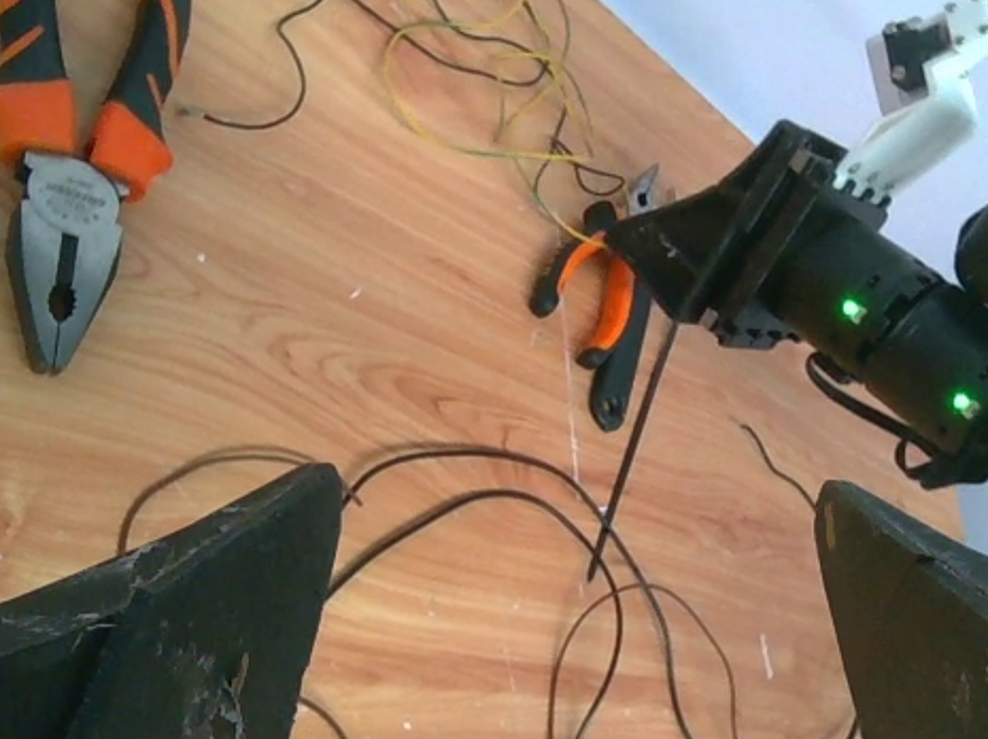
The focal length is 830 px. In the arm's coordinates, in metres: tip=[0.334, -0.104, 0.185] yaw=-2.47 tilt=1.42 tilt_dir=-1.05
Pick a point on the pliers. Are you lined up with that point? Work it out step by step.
Pliers: at (62, 230)
Spot straight below the gripper: (186, 621)
Offset right in the picture ≈ -0.071 m
Offset up in the picture ≈ 0.101 m
Picture right, in the arm's axes = (cos(yaw), sin(yaw)) = (cos(-2.47), sin(-2.47)) = (-0.783, -0.622)
Picture up, in the arm's axes = (-sin(yaw), cos(yaw)) = (0.622, -0.783)
Move = offset right × picture right + offset up × picture up = -0.071 × (-0.783, -0.622) + 0.101 × (0.622, -0.783) = (0.118, -0.035) m
New position = tip + move = (0.334, -0.104) + (0.118, -0.035) = (0.452, -0.139) m
Length of the move = √(0.118² + (-0.035)²) = 0.123 m
Lined up (within 0.02 m)? 0.123 ≥ 0.02, so no
